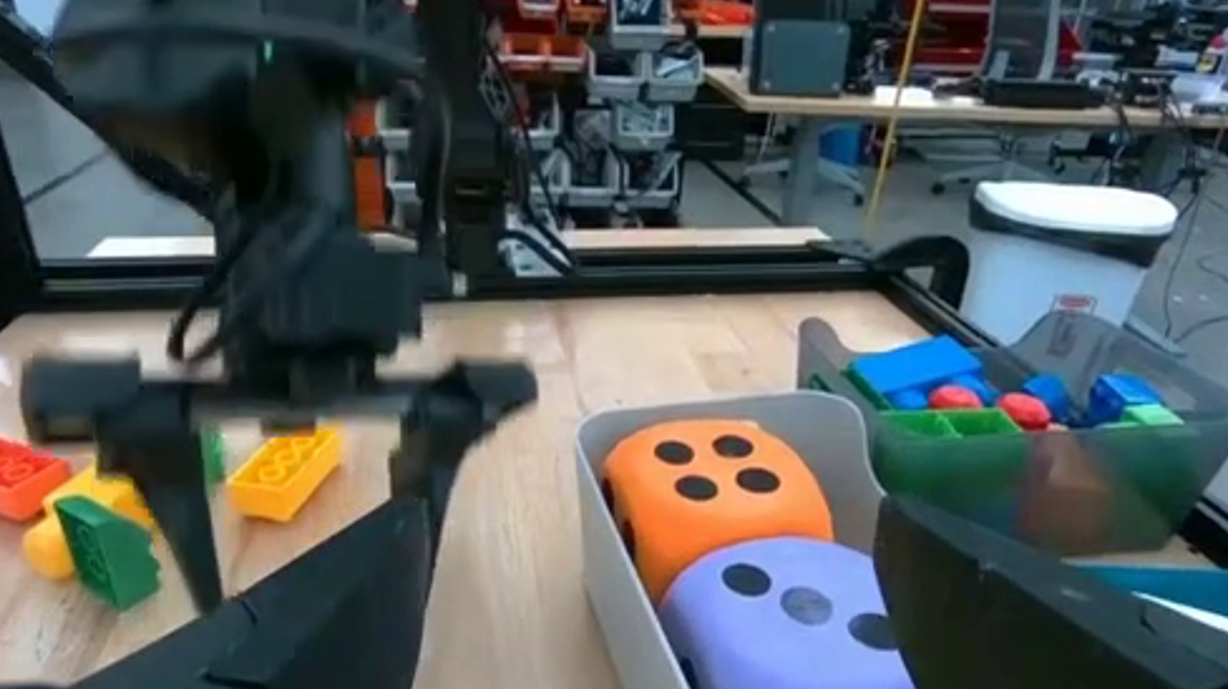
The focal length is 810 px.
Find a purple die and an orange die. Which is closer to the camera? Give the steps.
Purple die: pixel (773, 622), depth ≈ 25.4 cm
Orange die: pixel (713, 486), depth ≈ 31.9 cm
Compare the depths: 25.4 < 31.9
Closer: purple die
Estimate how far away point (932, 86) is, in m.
2.43
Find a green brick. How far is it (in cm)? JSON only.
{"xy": [109, 541], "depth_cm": 35.0}
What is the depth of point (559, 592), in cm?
38.4
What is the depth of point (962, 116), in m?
2.22
